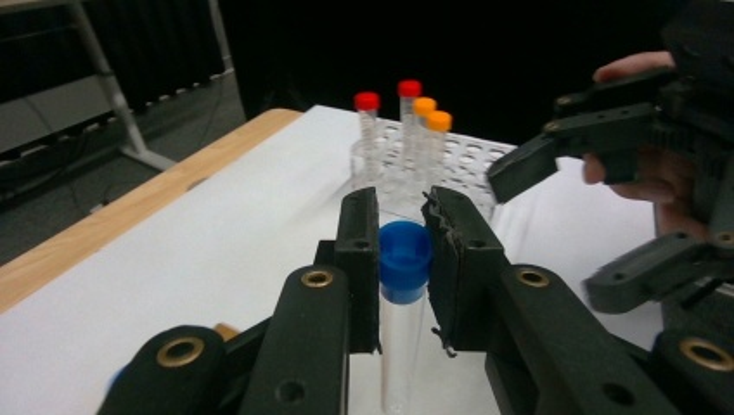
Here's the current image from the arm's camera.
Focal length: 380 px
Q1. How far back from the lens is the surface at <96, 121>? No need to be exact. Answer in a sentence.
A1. The image puts the surface at <96, 121> at a depth of 1.91 m.

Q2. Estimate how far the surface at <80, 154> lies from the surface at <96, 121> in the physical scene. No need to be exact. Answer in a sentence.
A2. A string stretched from the surface at <96, 121> to the surface at <80, 154> would measure 0.25 m.

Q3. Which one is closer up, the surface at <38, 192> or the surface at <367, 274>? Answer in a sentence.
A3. In this photo, of the surface at <38, 192> and the surface at <367, 274>, the one closer to the camera is the surface at <367, 274>.

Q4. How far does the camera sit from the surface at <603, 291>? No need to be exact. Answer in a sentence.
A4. Measured from the camera, the surface at <603, 291> is 0.14 m away.

